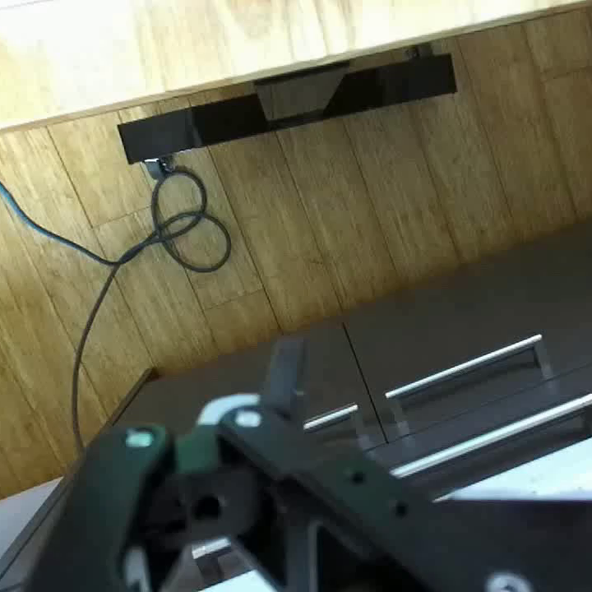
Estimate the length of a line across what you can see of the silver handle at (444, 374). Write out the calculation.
True span ≈ 18.2 cm
Endpoints: (385, 397), (542, 337)
Span in pixels = sqrt((542 - 385)^2 + (397 - 337)^2) = 168 px
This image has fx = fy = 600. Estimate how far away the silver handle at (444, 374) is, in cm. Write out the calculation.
Depth = focal length * true span / span in pixels = 600 * 18.2 / 168 = 65.0 cm
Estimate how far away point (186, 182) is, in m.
1.212
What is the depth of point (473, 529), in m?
0.080
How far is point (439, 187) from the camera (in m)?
1.264
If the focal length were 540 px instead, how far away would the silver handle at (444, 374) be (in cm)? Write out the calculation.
Depth = focal length * true span / span in pixels = 540 * 18.2 / 168 = 58.5 cm
